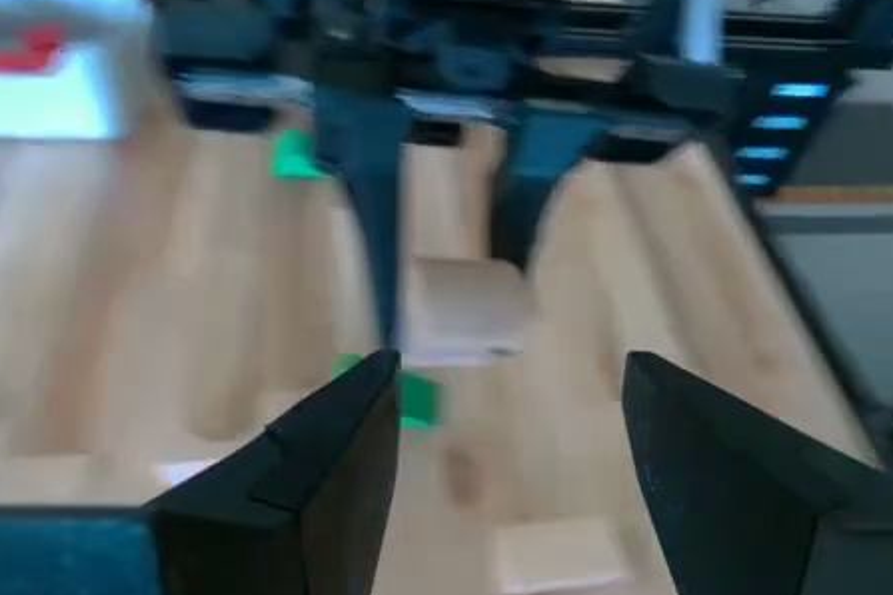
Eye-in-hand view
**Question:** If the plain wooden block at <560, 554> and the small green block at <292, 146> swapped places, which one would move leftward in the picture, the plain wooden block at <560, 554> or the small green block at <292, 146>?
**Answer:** the plain wooden block

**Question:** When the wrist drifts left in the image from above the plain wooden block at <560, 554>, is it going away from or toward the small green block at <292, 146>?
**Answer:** toward

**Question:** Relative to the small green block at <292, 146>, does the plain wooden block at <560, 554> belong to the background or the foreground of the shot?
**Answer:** the foreground

